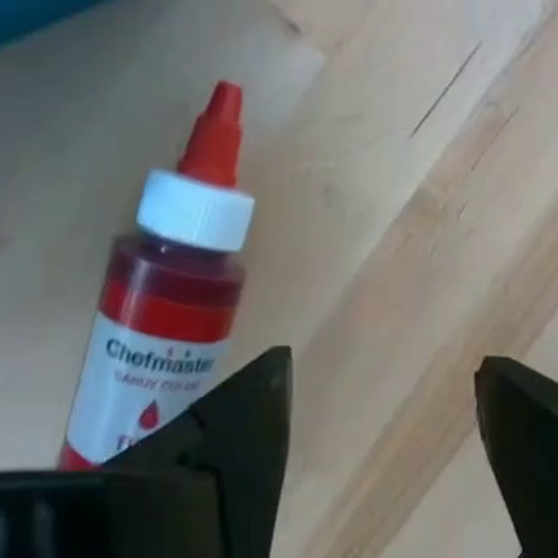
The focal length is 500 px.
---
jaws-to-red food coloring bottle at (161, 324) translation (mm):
left by 54, up by 4 and forward by 14
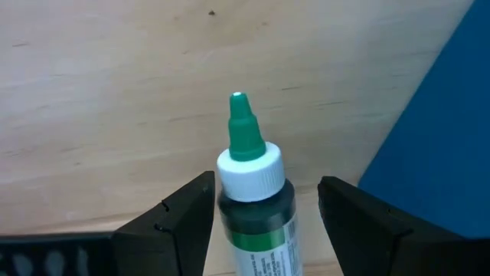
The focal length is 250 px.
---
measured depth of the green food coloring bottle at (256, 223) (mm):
89
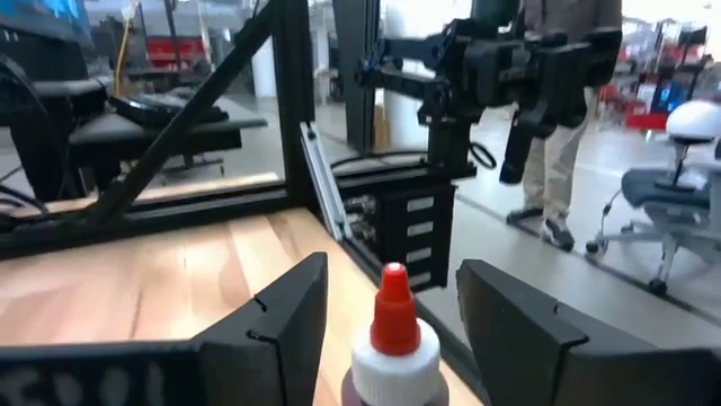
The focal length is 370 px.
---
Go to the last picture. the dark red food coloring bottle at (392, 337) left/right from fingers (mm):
left by 2
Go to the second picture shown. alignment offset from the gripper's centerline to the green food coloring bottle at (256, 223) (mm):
left by 7 and down by 3
